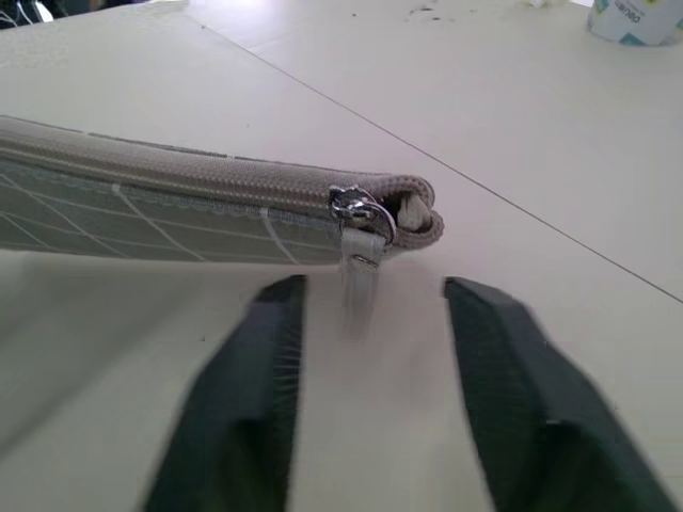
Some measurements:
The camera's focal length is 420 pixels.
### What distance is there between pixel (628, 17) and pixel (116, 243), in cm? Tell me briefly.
It comes to 50.7 cm.

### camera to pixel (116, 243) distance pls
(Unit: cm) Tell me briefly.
It's about 13.7 cm away.

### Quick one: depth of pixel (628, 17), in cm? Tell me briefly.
It's about 41.1 cm away.

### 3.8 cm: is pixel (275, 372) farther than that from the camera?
yes

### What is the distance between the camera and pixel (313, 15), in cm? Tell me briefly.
Maybe 47.4 cm.

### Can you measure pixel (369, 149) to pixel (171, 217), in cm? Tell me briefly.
About 19.4 cm.

